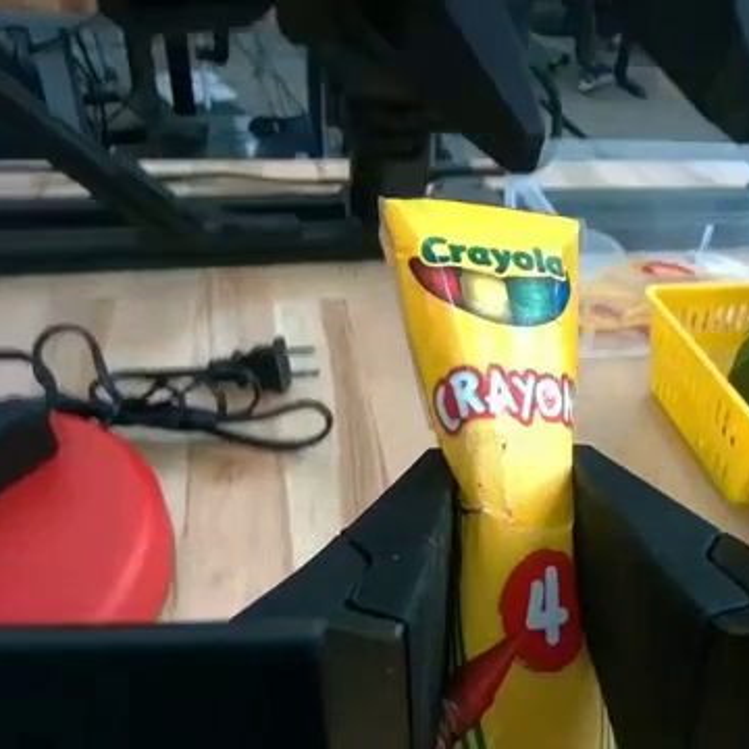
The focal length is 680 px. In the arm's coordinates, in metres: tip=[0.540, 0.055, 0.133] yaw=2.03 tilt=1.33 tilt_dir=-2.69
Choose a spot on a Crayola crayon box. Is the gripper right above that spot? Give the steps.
Crayola crayon box: at (504, 450)
Going straight down, the gripper lands at: (524, 484)
Gap right in the image ≈ -0.005 m
Gap up in the image ≈ -0.010 m (as if seen from straight overhead; perspective puts the point's pixel above the landing spot)
Image right, in the arm's axes = (cos(yaw), sin(yaw)) = (cos(2.03), sin(2.03)) = (-0.443, 0.896)
Image up, in the arm's axes = (-sin(yaw), cos(yaw)) = (-0.896, -0.443)
Move = gap right · image right + gap up · image up = -0.005 · (-0.443, 0.896) + (-0.010) · (-0.896, -0.443) = (0.011, 0.000) m
Goal = tip + move = (0.540, 0.055) + (0.011, 0.000) = (0.551, 0.055) m
Length of the move = √(0.011² + 0.000²) = 0.011 m
Lined up (within 0.02 m)? 0.011 < 0.02, so yes
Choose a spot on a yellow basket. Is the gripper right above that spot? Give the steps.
Yellow basket: at (712, 410)
Going straight down, the gripper lands at: (524, 484)
Gap right in the image ≈ 0.106 m
Gap up in the image ≈ 0.157 m
Image right, in the arm's axes = (cos(yaw), sin(yaw)) = (cos(2.03), sin(2.03)) = (-0.443, 0.896)
Image up, in the arm's axes = (-sin(yaw), cos(yaw)) = (-0.896, -0.443)
Move = gap right · image right + gap up · image up = 0.106 · (-0.443, 0.896) + 0.157 · (-0.896, -0.443) = (-0.188, 0.025) m
Goal = tip + move = (0.540, 0.055) + (-0.188, 0.025) = (0.352, 0.080) m
Length of the move = √((-0.188)² + 0.025²) = 0.190 m
Lined up (within 0.02 m)? 0.190 ≥ 0.02, so no
